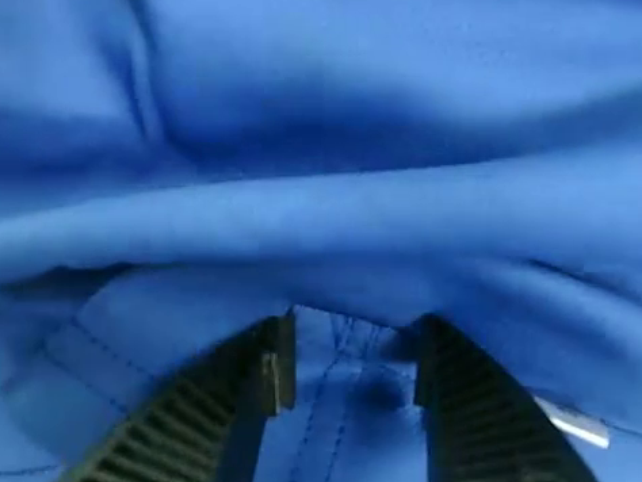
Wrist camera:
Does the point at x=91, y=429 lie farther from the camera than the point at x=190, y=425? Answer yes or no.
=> yes
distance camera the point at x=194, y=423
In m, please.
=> 0.10 metres
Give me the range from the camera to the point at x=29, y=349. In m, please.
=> 0.13 metres
